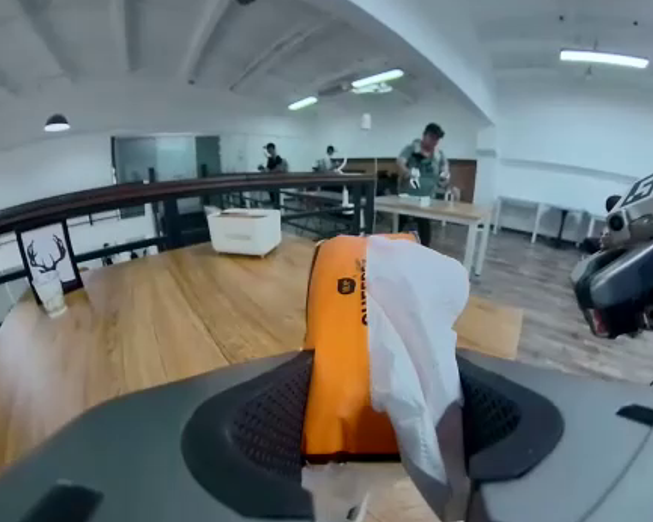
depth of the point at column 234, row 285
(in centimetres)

About 57.0 cm.

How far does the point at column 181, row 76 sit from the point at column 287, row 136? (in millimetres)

About 3268 mm.

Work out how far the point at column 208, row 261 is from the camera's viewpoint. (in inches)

About 27.7 in.

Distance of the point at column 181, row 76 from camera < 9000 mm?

Yes.

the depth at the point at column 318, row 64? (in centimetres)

About 405.3 cm.

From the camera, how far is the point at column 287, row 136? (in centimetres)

About 627.7 cm.

